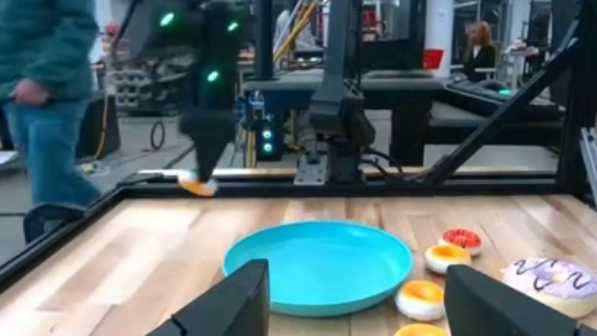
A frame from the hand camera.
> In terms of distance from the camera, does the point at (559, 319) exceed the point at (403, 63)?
no
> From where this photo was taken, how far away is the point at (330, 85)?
0.70 m
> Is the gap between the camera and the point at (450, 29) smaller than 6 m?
yes
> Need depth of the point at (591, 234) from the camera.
0.55 m
